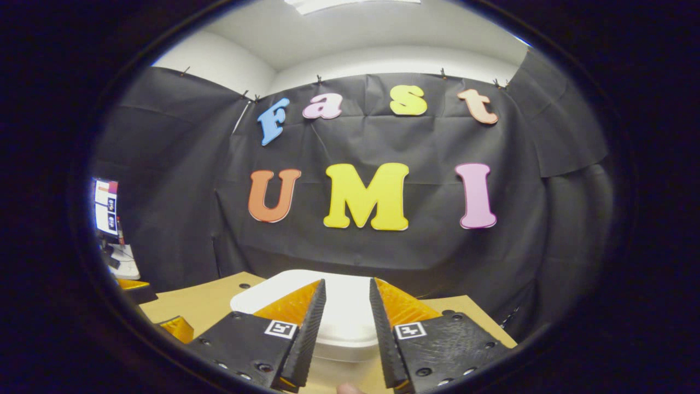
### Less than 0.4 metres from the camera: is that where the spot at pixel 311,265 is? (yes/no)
no

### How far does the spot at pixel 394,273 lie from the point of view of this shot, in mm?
Its depth is about 624 millimetres.

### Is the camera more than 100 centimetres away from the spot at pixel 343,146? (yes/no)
no

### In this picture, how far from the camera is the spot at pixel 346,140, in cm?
Approximately 75.8 centimetres.

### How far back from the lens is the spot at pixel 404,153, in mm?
It's about 688 millimetres away.

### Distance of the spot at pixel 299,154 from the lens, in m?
0.812 metres or so.

